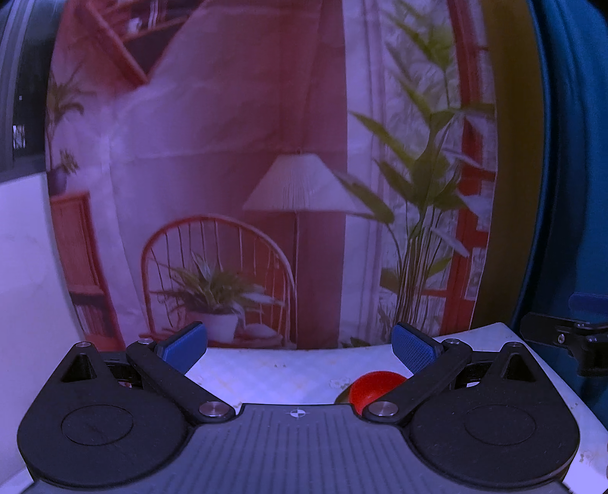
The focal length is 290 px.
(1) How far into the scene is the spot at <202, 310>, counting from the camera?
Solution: 0.701m
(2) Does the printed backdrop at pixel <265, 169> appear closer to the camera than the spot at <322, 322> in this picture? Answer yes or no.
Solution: yes
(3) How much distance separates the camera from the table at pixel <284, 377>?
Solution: 0.563m
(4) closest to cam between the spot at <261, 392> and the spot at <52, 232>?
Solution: the spot at <261, 392>
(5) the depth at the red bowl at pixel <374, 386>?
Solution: 0.457m
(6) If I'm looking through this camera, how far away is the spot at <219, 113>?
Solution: 0.557m
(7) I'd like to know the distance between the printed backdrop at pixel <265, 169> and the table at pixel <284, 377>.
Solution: 0.443m
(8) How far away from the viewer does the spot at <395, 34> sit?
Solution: 0.499m
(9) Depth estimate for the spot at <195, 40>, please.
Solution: 0.497m
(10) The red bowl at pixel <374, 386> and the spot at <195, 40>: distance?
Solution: 0.813m
